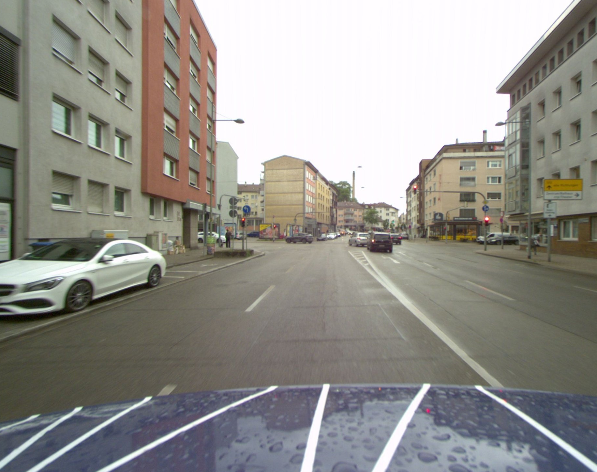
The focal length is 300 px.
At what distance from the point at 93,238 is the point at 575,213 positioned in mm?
26541

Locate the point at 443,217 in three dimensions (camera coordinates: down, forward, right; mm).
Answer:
(-3179, 49465, 25570)

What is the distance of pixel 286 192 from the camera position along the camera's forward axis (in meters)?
71.2

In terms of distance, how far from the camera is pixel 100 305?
760cm

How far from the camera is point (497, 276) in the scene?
10967 millimetres

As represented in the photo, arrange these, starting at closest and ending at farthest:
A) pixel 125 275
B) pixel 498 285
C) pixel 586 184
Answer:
1. pixel 125 275
2. pixel 498 285
3. pixel 586 184

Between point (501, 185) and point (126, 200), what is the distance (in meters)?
55.1

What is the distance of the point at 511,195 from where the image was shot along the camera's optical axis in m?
24.6

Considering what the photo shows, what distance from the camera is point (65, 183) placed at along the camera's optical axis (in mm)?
12352

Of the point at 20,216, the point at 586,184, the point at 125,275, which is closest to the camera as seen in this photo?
the point at 125,275

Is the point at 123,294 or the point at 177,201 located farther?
the point at 177,201

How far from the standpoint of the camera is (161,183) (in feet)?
60.9

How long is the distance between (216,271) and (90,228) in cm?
538

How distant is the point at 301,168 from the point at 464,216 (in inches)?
1457

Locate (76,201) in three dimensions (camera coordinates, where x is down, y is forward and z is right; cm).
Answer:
(-137, 1270, -865)

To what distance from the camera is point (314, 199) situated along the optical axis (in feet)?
253

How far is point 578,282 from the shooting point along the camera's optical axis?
9.84 meters

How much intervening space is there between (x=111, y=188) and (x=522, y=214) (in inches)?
1138

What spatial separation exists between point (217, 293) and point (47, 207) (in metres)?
7.39

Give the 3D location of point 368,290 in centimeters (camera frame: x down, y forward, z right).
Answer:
(156, 839, 209)

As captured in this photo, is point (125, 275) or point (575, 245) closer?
point (125, 275)

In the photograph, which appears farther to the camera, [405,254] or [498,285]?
[405,254]

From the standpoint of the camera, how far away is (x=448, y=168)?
50453 millimetres
